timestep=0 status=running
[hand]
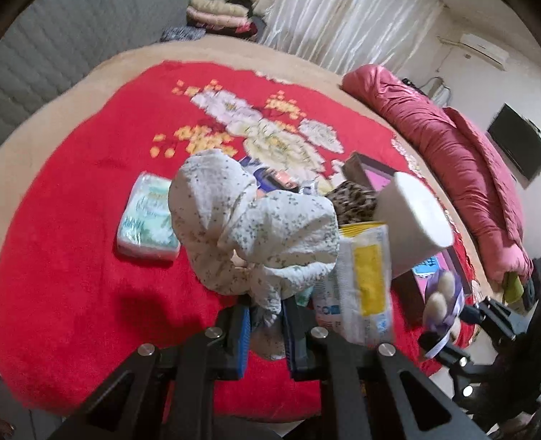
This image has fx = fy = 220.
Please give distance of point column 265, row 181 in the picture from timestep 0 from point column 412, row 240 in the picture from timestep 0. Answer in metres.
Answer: Approximately 0.168m
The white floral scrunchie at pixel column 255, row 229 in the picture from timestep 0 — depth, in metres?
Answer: Approximately 0.085m
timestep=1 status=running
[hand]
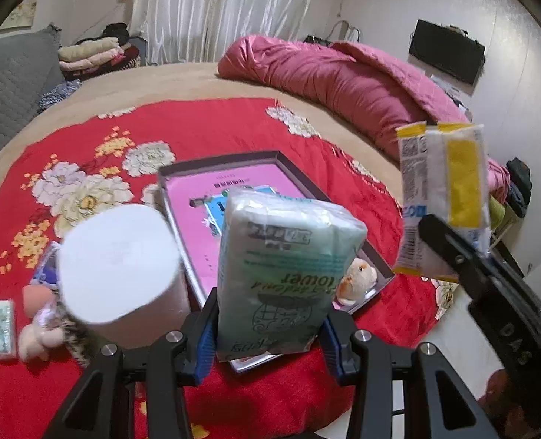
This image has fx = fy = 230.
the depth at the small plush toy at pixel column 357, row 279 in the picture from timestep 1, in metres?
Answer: Approximately 0.239m
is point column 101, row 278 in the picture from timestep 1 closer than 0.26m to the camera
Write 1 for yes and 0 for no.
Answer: 1
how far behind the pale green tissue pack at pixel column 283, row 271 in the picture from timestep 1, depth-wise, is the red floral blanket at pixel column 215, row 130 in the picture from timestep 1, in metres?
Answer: Approximately 0.431m
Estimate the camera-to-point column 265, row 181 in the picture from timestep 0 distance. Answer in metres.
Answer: Approximately 0.253m
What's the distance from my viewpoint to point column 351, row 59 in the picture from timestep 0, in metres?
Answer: Approximately 2.237m
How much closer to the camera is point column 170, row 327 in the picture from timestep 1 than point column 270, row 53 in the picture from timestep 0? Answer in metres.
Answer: 0.953m
